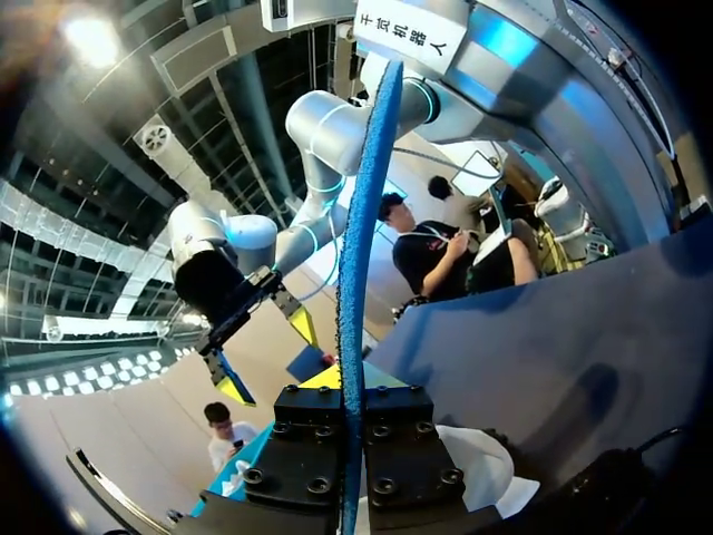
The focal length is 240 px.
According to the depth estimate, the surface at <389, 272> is 2.09 m from the camera.
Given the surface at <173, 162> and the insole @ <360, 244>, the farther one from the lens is the surface at <173, 162>.
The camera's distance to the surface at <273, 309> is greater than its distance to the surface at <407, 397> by 2.32 m.
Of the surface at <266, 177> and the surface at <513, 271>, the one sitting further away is the surface at <266, 177>.
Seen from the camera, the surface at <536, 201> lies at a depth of 1.96 m.
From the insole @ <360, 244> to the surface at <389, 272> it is 2.04 m.
